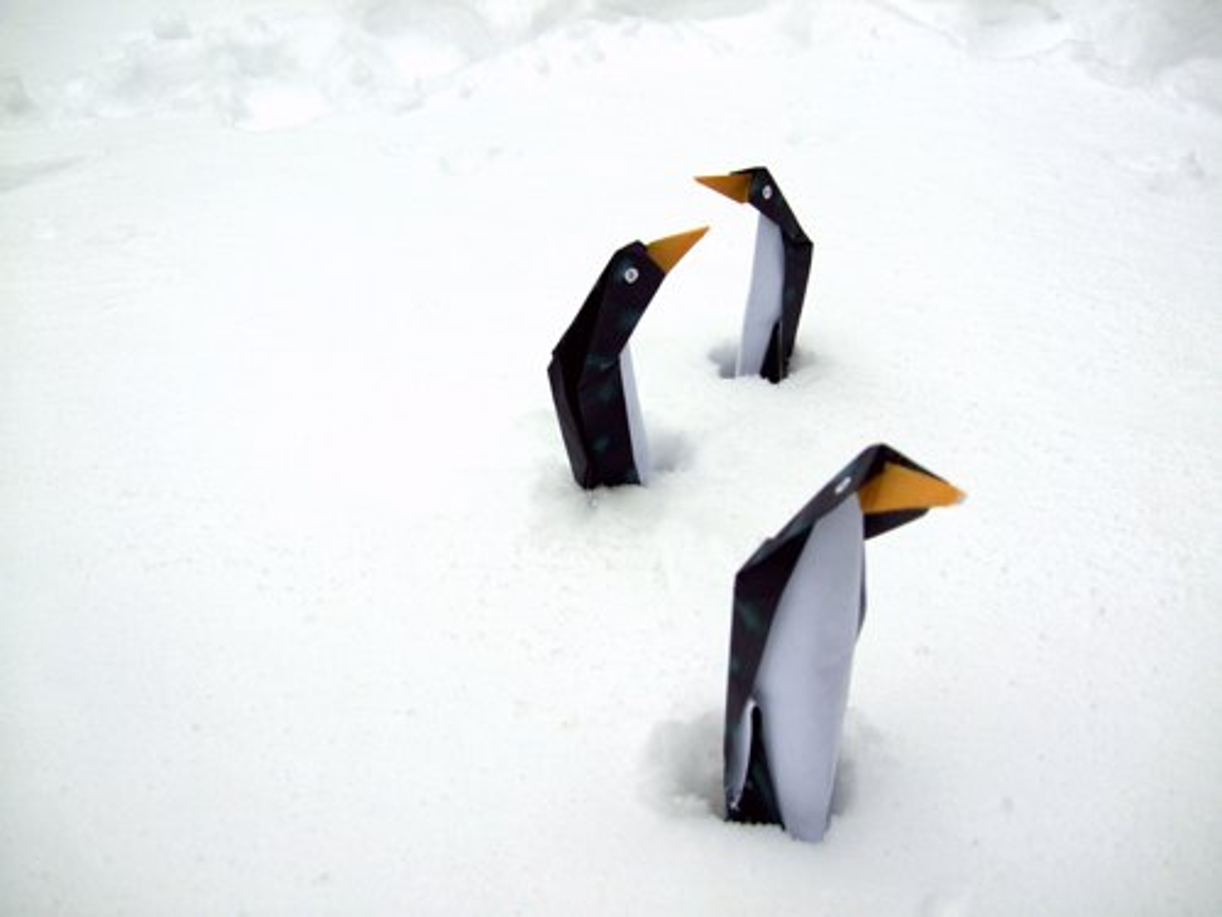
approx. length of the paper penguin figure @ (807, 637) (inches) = 4.3
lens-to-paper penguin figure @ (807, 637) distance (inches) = 13.9
